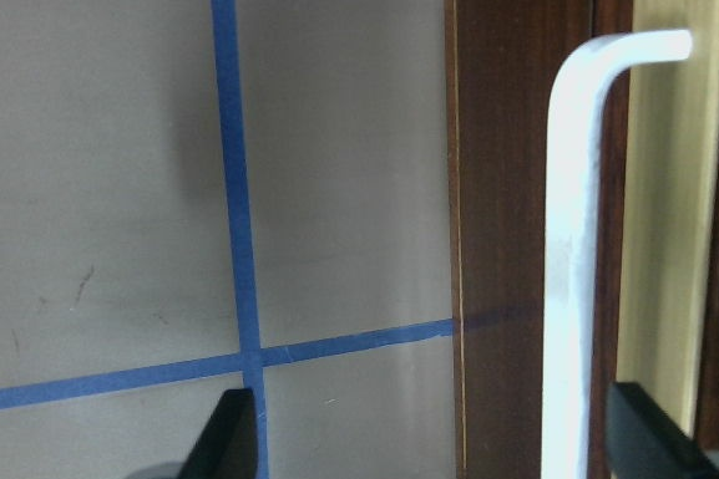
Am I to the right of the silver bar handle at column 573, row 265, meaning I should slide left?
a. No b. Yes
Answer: a
